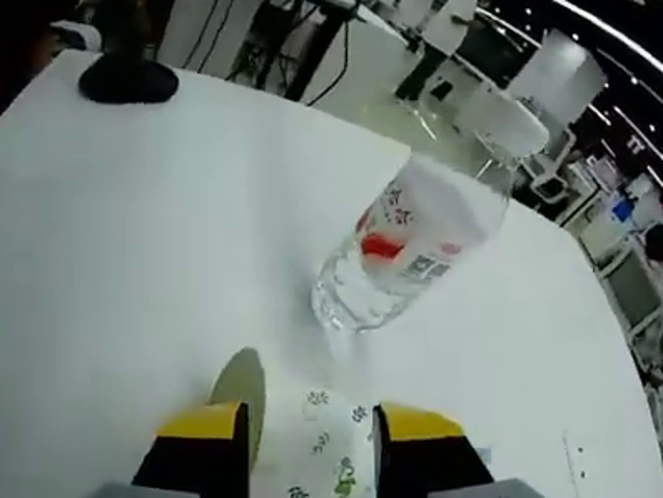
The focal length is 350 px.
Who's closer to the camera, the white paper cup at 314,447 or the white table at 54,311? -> white table
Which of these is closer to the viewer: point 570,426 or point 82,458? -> point 82,458
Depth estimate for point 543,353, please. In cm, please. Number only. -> 37.4
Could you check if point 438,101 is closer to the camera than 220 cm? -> no
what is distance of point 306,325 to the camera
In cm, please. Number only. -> 22.9
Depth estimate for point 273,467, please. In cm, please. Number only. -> 15.8
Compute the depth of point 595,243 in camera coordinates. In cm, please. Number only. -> 391.7
